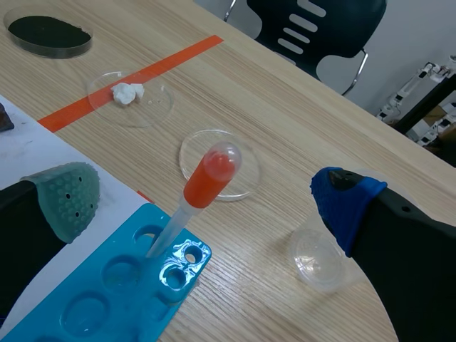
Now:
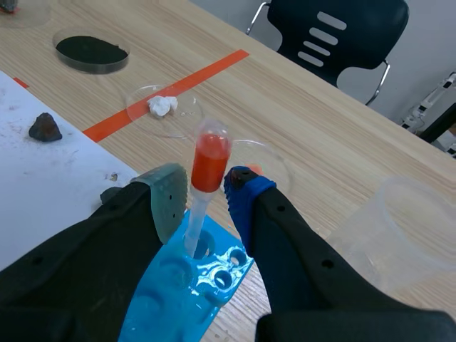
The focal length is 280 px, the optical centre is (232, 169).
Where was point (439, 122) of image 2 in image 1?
[414, 112]
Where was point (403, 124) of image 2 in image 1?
[381, 113]
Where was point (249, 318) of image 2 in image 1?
[212, 312]
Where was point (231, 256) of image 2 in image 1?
[187, 253]
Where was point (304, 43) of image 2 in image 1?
[284, 29]
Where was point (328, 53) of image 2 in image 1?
[308, 41]
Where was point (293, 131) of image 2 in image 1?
[265, 120]
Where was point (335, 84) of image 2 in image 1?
[314, 73]
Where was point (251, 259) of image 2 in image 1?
[209, 255]
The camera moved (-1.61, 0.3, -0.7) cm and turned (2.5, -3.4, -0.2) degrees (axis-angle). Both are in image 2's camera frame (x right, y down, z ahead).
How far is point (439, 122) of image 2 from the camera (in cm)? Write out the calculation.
In image 1: (414, 112)
Lens distortion: small
With the camera's turn undone = (414, 112) rotated by (-2.5, 3.4, 0.2) degrees = (437, 123)
Parallax in x = 437 - 439 = -2 px, too small to triangulate
Depth by eye ≈ 149.4 cm
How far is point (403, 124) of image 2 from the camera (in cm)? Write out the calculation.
In image 1: (381, 113)
Lens distortion: small
With the camera's turn undone = (381, 113) rotated by (-2.5, 3.4, 0.2) degrees = (402, 124)
Parallax in x = 402 - 403 = -1 px, too small to triangulate
Depth by eye ≈ 157.8 cm
